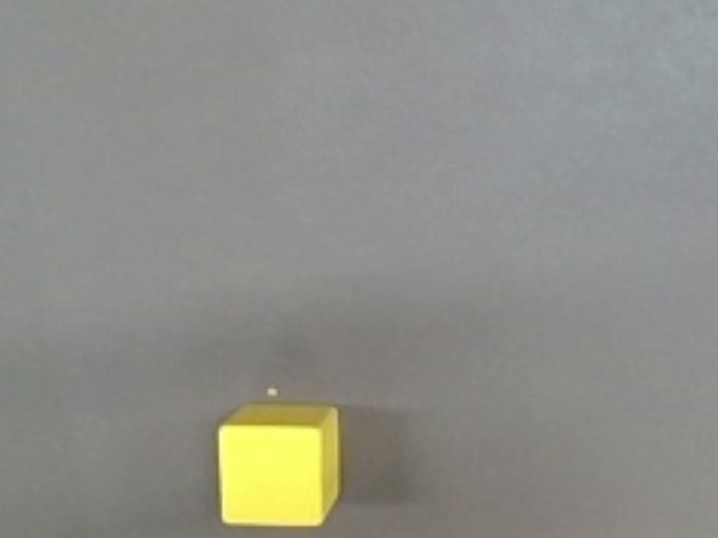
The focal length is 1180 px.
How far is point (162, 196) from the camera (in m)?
0.59
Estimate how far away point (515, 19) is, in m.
0.57
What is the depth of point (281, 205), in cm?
58.9
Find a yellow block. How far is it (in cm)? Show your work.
Location: (272, 448)
Edge pixels: (220, 465), (339, 465)
Span in pixels = 339 - 220 = 119 px
True span ≈ 5.6 cm
Depth = focal length · true span / span in pixels = 1180 · 5.6 / 119 = 55.5 cm
